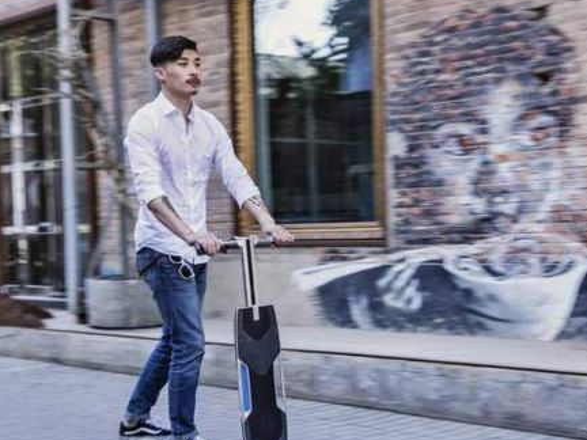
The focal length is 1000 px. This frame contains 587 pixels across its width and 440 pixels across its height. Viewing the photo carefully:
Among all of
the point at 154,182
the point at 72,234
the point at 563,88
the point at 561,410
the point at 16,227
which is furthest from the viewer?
the point at 16,227

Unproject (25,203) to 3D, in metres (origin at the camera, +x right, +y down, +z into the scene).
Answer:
(-3.39, -0.21, 12.55)

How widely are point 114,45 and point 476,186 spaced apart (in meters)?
4.49

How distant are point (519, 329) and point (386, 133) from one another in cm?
208

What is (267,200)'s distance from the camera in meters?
9.79

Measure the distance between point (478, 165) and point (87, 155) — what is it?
4.31 metres

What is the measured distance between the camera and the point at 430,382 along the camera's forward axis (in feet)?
21.0

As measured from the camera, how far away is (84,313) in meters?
9.76

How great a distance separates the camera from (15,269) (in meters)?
12.7

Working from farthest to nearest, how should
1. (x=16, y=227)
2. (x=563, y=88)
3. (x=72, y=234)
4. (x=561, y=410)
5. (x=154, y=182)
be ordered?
1. (x=16, y=227)
2. (x=72, y=234)
3. (x=563, y=88)
4. (x=561, y=410)
5. (x=154, y=182)

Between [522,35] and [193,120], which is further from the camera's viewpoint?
[522,35]

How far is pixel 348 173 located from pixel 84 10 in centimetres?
403

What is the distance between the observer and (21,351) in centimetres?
969

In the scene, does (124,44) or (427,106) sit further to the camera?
(124,44)

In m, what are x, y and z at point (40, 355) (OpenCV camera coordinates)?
(-2.42, 1.29, 9.47)

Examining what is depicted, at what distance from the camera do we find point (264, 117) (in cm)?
980

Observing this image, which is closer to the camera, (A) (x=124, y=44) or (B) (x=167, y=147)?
(B) (x=167, y=147)

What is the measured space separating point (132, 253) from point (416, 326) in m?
3.77

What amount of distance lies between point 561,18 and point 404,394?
2961 mm

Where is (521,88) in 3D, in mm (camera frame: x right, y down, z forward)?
(1705, -982, 7513)

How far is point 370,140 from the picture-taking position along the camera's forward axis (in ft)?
28.8

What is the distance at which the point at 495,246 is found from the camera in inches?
301

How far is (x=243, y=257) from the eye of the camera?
4.68 meters
